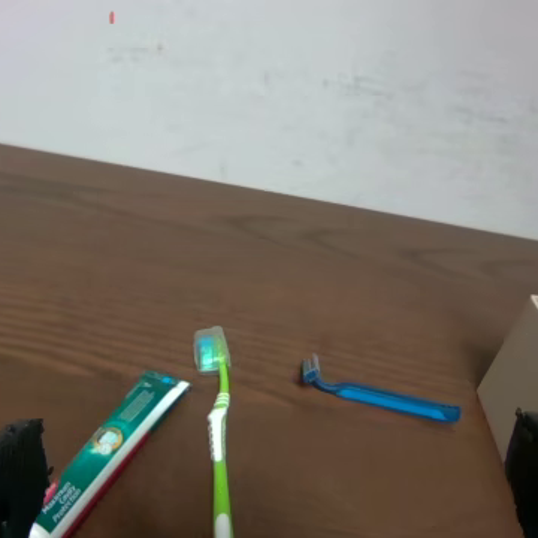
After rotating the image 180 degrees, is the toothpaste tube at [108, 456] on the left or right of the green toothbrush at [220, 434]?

right

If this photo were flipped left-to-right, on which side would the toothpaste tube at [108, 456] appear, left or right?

right

